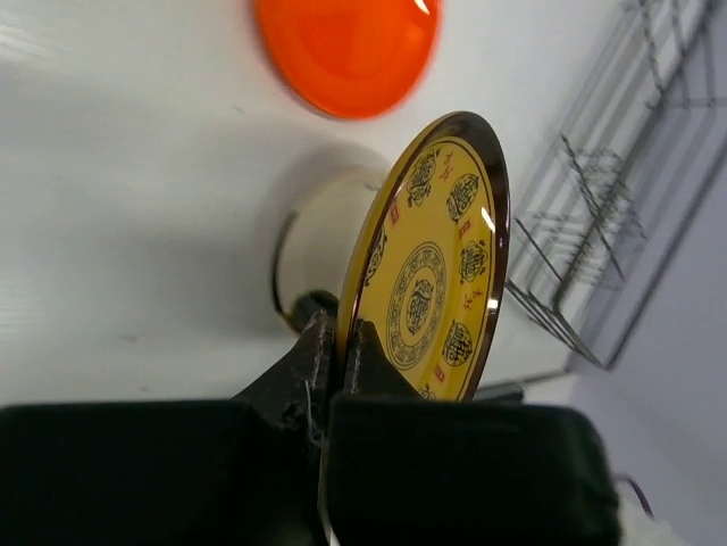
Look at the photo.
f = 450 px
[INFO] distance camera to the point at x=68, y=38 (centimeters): 21.4
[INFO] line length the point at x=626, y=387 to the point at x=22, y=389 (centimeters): 81.4
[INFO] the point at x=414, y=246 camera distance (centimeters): 19.2
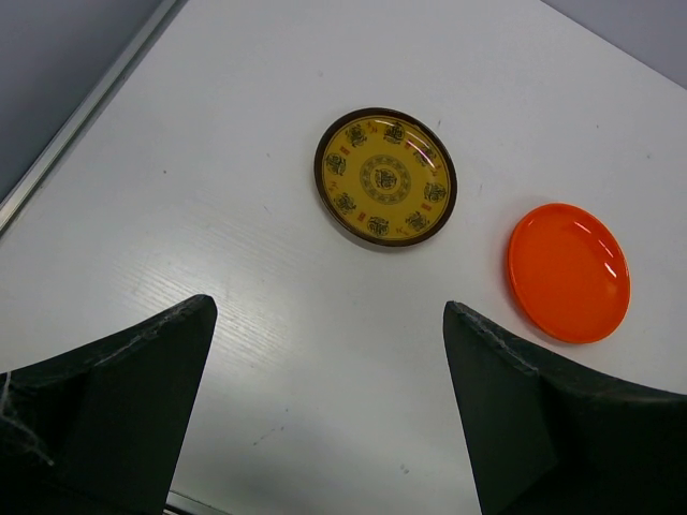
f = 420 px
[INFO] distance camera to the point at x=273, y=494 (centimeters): 33.9
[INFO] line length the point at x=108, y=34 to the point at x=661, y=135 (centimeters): 66.6
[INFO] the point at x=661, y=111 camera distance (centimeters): 56.2
